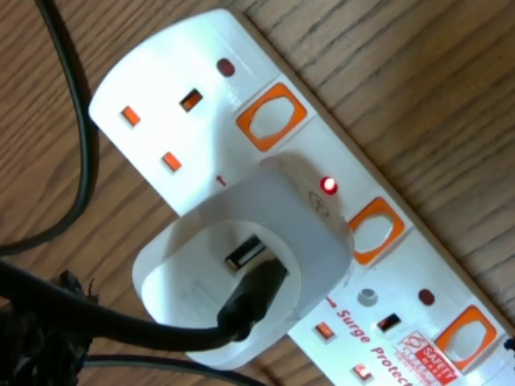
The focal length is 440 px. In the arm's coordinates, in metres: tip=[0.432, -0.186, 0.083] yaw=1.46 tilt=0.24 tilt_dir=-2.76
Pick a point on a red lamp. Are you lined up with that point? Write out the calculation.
Red lamp: at (329, 184)
Spot straight below the gripper: (324, 231)
Error right in the picture ~ -0.002 m
Error up in the picture ~ 0.005 m
Picture right, in the arm's axes = (cos(yaw), sin(yaw)) = (cos(1.46), sin(1.46)) = (0.111, 0.994)
Picture up, in the arm's axes = (-sin(yaw), cos(yaw)) = (-0.994, 0.111)
Move = error right * picture right + error up * picture up = -0.002 * (0.111, 0.994) + 0.005 * (-0.994, 0.111) = (-0.005, -0.001) m
Target = tip + move = (0.432, -0.186) + (-0.005, -0.001) = (0.427, -0.187) m
Distance to move = sqrt((-0.005)**2 + (-0.001)**2) = 0.005 m
Lined up (within 0.02 m)? 0.005 < 0.02, so yes
